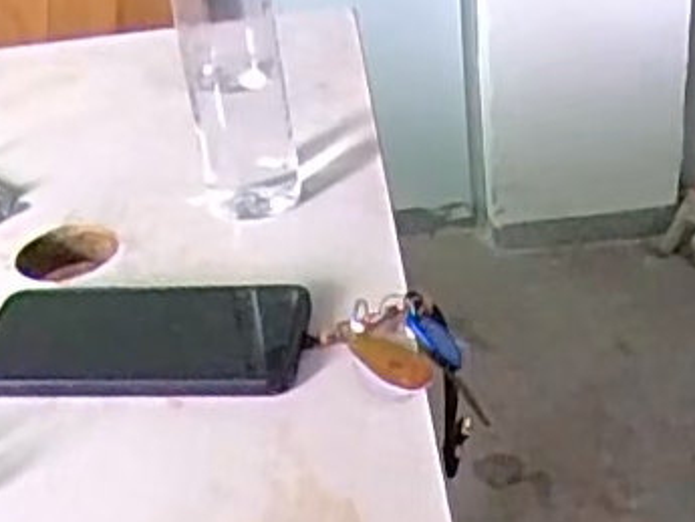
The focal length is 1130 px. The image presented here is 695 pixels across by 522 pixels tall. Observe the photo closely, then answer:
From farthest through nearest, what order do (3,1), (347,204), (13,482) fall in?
1. (3,1)
2. (347,204)
3. (13,482)

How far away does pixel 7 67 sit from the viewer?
87.0 cm

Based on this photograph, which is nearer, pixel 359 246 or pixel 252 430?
pixel 252 430

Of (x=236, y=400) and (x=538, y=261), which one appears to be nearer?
(x=236, y=400)

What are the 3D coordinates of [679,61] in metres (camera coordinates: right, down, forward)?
(0.546, -0.327, 1.820)

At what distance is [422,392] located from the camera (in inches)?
20.43

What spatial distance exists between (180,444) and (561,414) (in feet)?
3.41

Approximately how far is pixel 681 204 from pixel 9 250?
1251mm

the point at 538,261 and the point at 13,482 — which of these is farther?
the point at 538,261

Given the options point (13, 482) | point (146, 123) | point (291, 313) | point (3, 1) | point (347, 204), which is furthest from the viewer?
point (3, 1)

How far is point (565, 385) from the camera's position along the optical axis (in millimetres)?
1530

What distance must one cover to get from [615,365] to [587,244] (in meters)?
0.24

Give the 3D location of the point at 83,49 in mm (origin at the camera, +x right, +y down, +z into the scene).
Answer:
(-212, -170, 906)

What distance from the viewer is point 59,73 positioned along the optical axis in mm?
865

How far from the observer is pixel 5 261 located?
65.2 cm

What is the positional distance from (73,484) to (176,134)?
33.1 cm

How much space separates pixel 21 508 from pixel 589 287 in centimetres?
130.6

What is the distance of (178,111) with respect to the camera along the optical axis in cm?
79.4

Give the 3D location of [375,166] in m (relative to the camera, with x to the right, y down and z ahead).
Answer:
(0.017, -0.059, 0.695)

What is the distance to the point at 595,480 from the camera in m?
1.40

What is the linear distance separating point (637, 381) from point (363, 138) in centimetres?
91.1

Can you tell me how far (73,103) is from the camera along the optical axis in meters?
0.82

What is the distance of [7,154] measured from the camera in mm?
761
